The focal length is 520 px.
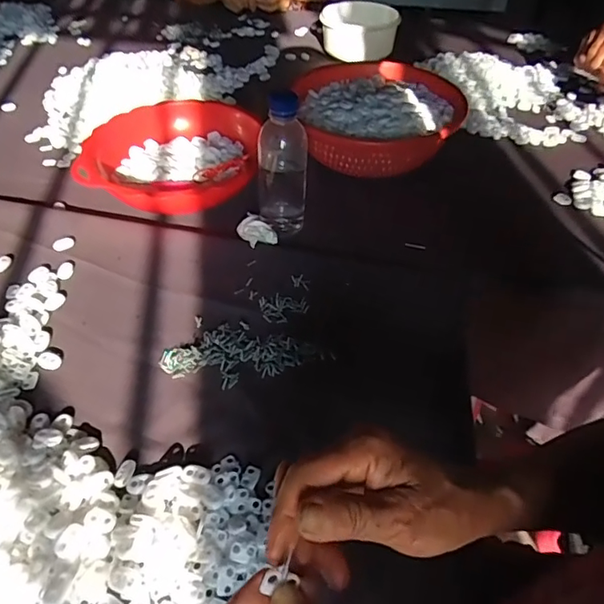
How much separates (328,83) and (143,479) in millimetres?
633

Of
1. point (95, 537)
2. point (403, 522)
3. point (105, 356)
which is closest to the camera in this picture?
point (403, 522)

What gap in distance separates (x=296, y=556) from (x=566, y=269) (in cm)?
50.6

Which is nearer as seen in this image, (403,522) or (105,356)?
(403,522)

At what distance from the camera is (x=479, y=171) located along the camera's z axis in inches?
30.74

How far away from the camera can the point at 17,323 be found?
0.52m

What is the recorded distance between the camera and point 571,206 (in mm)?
701

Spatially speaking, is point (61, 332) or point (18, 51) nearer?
point (61, 332)

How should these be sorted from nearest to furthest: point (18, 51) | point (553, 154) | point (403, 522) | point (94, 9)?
point (403, 522) < point (553, 154) < point (18, 51) < point (94, 9)

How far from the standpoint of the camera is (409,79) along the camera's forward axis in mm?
776

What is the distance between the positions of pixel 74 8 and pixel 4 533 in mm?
1290

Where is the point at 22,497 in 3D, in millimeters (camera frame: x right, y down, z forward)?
(-205, 142, 393)

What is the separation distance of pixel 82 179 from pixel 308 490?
507 mm

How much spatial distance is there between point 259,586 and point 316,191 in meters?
0.53

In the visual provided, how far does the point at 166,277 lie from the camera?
58.7 cm

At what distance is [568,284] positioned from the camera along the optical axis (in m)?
0.61

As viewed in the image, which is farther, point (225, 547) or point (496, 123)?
point (496, 123)

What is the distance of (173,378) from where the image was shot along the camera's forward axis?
19.35 inches

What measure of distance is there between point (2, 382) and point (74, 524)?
164mm

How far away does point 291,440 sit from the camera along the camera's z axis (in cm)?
45.1

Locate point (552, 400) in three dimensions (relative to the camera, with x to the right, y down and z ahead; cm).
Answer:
(35.7, 14.0, 75.5)

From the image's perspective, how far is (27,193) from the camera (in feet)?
2.38

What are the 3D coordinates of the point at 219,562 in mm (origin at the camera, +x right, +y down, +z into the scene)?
(-58, 182, 379)
